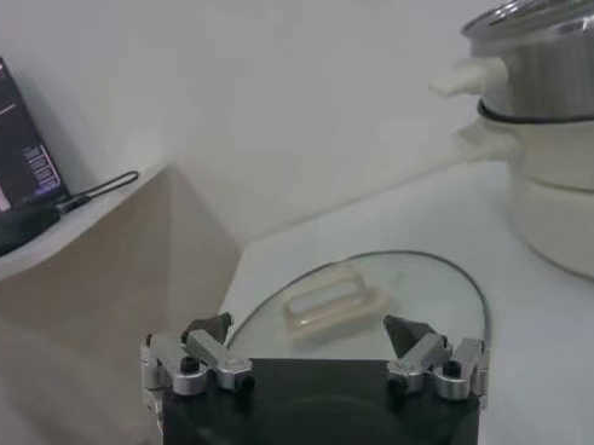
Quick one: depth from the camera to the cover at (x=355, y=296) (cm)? The camera is 38.6 centimetres from the cover at (x=355, y=296).
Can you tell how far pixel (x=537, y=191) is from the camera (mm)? Close to 332 millimetres.
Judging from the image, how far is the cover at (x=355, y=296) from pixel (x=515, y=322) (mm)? Around 139 millimetres.
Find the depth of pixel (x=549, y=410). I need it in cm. Depth: 25.9 centimetres.
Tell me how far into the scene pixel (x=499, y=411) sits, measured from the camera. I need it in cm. Looks like 27.3 centimetres.
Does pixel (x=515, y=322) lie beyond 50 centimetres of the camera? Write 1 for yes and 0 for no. 0
